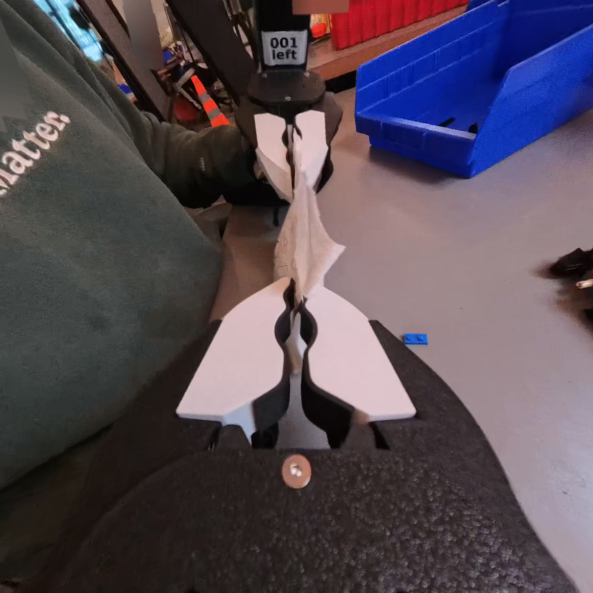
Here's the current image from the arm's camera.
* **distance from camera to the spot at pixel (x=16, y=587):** 196 mm
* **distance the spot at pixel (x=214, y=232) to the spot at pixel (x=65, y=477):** 272 mm
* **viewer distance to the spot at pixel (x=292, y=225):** 129 mm
